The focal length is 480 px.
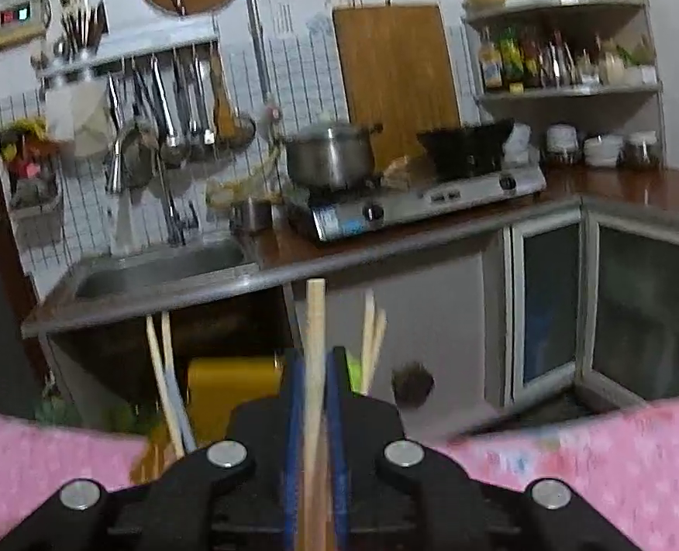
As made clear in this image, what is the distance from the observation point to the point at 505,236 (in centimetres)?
121.9

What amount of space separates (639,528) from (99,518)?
39.3cm

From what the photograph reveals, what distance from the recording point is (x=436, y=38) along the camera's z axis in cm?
158.9

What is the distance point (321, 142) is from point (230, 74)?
1.542 feet

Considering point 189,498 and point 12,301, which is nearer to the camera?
point 189,498

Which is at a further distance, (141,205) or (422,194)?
(141,205)

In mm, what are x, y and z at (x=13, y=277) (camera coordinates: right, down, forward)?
(-1118, 27, 1372)

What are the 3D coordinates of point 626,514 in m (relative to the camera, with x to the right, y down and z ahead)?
(0.236, 0.200, 0.304)

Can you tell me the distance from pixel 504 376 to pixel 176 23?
4.939 ft

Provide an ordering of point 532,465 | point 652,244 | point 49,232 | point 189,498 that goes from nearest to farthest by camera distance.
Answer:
point 189,498
point 532,465
point 652,244
point 49,232

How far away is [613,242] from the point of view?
121.6 cm

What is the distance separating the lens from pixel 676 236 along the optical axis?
0.974 metres

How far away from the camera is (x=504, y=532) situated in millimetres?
69

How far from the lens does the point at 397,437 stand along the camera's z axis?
0.092m

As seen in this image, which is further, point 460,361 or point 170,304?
point 460,361

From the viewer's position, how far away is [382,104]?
1588mm

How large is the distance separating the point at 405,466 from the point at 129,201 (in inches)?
59.15

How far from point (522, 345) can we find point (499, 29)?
1154 millimetres

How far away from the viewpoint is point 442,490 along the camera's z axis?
73mm

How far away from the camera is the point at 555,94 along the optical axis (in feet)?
4.737

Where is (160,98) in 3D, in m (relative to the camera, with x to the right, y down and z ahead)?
(-0.537, -0.528, 1.299)

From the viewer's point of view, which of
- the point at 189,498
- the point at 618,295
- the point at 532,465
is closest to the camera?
the point at 189,498

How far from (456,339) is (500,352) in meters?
0.151
